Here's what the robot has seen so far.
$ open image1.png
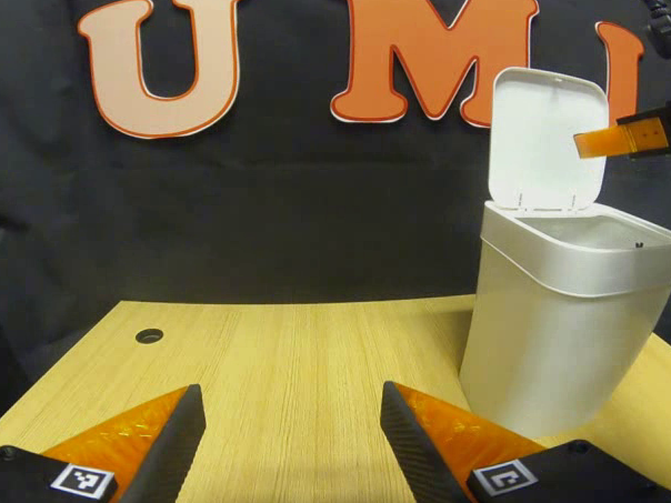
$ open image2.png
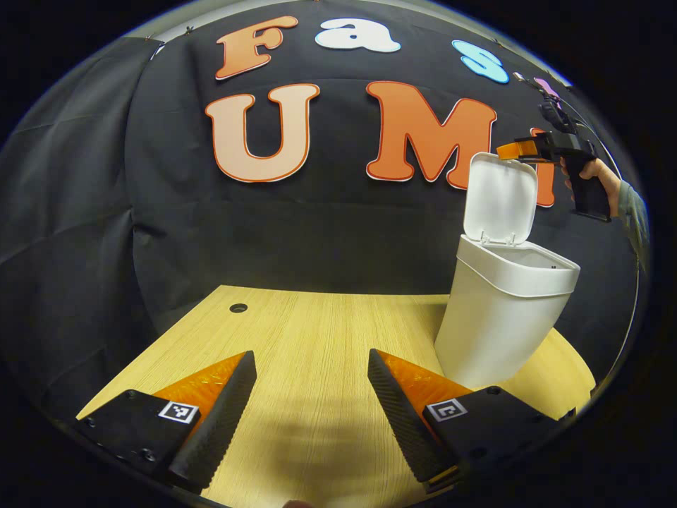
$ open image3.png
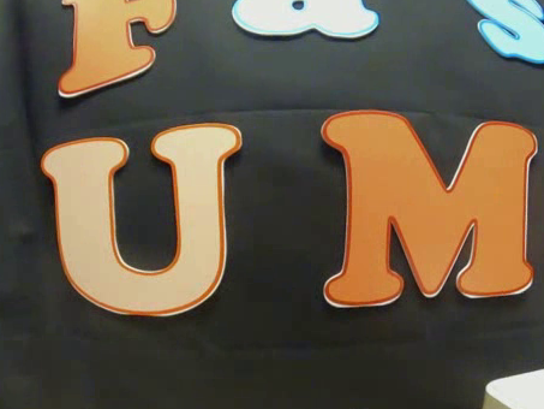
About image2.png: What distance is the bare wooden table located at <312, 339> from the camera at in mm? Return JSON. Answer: {"estimate_mm": 488}
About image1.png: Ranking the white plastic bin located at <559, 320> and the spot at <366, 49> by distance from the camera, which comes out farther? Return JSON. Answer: {"estimate": "spot at <366, 49>"}
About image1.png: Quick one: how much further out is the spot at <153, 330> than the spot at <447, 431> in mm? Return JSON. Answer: {"estimate_mm": 468}
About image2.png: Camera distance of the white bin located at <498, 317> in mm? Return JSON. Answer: {"estimate_mm": 264}
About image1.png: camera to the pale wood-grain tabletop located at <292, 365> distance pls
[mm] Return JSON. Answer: {"estimate_mm": 524}
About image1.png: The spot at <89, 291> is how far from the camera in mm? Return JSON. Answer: {"estimate_mm": 559}
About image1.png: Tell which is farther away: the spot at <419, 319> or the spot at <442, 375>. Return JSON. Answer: {"estimate": "spot at <419, 319>"}
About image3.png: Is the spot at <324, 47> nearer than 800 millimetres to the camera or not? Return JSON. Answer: {"estimate": true}
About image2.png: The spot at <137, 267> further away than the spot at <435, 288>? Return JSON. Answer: {"estimate": false}
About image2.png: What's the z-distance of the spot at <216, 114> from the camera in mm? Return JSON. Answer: {"estimate_mm": 397}
